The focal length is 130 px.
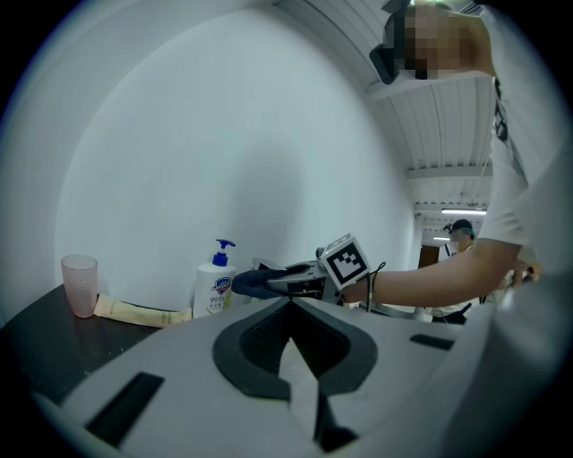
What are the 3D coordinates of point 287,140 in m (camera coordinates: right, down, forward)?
(0.001, -0.308, 0.424)

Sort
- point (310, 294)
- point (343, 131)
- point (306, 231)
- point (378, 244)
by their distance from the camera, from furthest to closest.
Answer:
point (378, 244)
point (343, 131)
point (306, 231)
point (310, 294)

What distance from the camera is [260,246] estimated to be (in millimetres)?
392

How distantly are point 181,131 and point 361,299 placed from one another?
55.3 cm

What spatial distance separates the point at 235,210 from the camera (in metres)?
0.342

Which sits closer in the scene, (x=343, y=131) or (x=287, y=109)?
(x=287, y=109)

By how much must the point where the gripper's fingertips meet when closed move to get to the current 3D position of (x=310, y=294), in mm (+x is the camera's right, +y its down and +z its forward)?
(34, 69, 123)

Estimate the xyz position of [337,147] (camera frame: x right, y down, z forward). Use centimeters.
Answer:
(24.7, -40.8, 59.2)

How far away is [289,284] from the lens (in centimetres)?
23.7

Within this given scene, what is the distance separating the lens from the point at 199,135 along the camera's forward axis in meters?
0.267

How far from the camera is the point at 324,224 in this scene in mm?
549

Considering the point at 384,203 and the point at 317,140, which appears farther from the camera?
the point at 384,203

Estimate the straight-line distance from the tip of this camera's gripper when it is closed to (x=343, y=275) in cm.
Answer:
12.3

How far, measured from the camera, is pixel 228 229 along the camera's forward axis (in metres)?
0.335

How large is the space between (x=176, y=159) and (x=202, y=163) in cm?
6.4

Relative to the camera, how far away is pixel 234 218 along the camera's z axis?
34.2cm

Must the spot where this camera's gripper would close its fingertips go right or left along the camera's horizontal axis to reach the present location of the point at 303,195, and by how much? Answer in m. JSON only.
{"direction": "right", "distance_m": 0.048}

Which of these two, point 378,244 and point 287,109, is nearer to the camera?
point 287,109

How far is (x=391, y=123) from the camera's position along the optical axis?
4.084 feet

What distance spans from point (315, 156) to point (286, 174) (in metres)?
0.178

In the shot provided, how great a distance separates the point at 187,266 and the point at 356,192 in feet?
2.694

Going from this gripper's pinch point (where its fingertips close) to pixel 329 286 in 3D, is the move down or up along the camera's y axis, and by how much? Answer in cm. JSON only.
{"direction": "down", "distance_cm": 4.3}

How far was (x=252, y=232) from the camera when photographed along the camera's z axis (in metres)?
0.373

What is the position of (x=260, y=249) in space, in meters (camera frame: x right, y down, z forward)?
(-0.081, 0.060, 0.391)

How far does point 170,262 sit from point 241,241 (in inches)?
7.29

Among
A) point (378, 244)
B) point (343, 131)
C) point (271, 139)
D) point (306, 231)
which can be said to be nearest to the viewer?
point (271, 139)

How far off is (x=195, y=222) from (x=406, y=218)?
2.594 m
